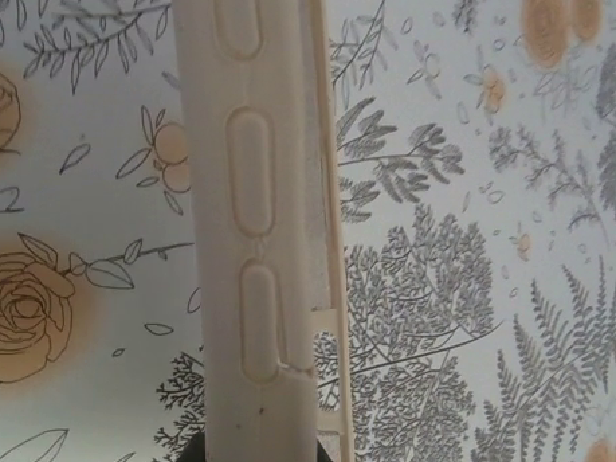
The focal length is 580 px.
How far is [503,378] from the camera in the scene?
25.0 centimetres

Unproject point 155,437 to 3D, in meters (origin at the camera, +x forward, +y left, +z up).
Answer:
(0.134, 0.037, -0.049)

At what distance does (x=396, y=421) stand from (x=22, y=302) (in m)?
0.134

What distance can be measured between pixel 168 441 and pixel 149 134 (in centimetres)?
7.3

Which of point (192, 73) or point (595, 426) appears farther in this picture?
point (595, 426)

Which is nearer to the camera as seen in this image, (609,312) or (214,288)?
(214,288)

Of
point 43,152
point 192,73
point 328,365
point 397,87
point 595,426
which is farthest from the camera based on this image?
point 595,426

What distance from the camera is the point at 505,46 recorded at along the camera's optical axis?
236 mm

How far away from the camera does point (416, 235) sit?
20.3 centimetres

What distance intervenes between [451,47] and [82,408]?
0.552 feet

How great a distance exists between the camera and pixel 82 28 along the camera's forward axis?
0.387 feet

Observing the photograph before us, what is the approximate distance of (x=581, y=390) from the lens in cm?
30.6

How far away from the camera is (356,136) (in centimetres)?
17.9

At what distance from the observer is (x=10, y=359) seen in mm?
110

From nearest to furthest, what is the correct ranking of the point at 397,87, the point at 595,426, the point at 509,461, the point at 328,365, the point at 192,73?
the point at 192,73
the point at 328,365
the point at 397,87
the point at 509,461
the point at 595,426

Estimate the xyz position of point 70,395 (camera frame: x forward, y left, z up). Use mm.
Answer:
(119, 51, -35)

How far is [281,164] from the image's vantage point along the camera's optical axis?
5.7 centimetres

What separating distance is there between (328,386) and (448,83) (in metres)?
0.113

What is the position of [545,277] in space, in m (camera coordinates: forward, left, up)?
(0.271, -0.105, -0.021)

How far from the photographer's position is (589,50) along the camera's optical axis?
28.9 cm

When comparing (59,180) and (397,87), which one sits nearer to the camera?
(59,180)

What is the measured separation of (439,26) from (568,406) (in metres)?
0.199

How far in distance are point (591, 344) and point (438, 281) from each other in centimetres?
14.5
